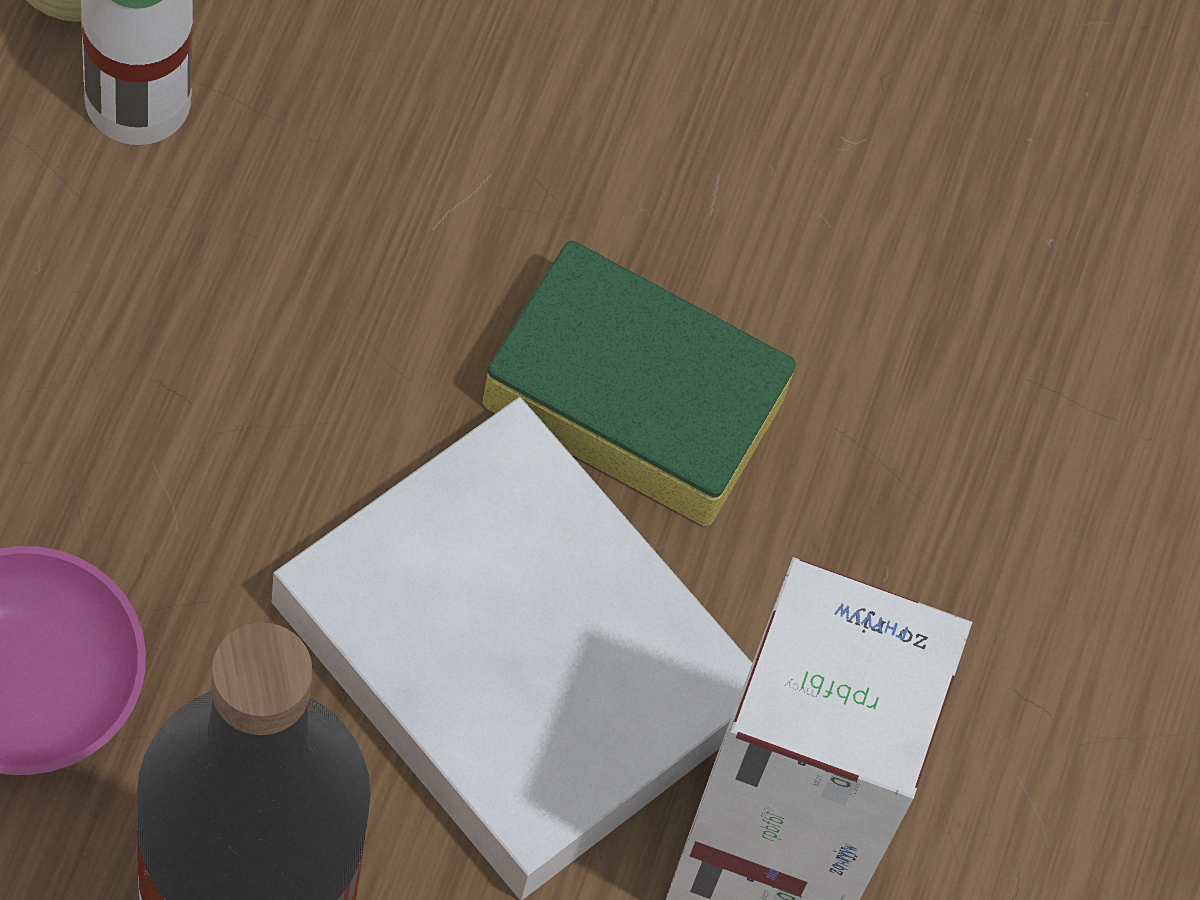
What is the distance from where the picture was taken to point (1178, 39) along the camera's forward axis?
1.680 metres

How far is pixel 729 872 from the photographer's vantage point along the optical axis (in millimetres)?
1441

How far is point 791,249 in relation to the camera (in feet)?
5.322

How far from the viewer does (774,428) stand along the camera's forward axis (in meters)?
1.590

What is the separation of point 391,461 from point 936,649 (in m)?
0.305

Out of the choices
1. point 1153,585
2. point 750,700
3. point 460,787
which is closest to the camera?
point 750,700

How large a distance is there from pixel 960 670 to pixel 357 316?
275mm

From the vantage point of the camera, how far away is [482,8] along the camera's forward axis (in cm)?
165.3

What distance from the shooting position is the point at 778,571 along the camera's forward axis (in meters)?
1.565

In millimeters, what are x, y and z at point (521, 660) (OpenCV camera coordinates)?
(-29, 79, 1505)

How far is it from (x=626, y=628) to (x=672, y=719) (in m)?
0.040

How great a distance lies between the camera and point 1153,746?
1551 mm

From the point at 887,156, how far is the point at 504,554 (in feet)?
0.830

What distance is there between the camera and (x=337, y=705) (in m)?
1.525

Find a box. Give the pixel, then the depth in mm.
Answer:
(822, 743), 1322 mm

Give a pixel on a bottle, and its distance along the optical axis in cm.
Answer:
(253, 785), 125.8 cm

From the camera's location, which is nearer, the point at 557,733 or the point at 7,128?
the point at 557,733

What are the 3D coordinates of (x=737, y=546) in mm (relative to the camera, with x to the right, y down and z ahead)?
(54, 38, 1568)

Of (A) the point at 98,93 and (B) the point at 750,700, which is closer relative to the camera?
(B) the point at 750,700
